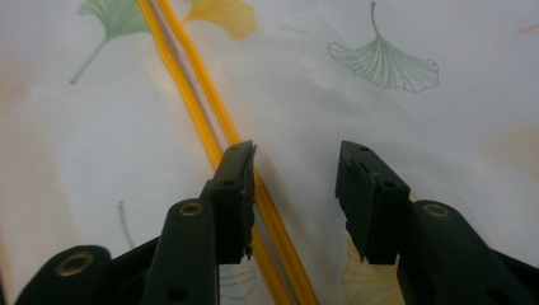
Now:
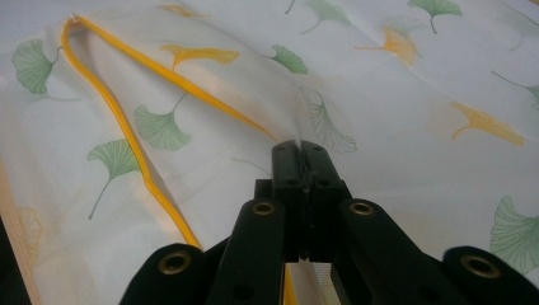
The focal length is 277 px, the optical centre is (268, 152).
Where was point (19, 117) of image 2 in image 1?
out of view
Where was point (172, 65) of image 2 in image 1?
out of view
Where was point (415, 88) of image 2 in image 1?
out of view
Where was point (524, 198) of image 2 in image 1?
out of view
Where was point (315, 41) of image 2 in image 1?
out of view
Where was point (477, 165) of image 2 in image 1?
out of view
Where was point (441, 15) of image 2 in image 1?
out of view
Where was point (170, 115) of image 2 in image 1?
out of view
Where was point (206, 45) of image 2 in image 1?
out of view
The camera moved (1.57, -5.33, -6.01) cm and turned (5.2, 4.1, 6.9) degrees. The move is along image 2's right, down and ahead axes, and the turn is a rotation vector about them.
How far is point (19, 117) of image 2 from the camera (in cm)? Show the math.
Same point in image 1: out of view, so can't triangulate
Depth by eye ≈ 22.0 cm
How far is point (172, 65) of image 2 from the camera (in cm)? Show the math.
Same point in image 1: out of view, so can't triangulate
Depth by eye ≈ 20.4 cm
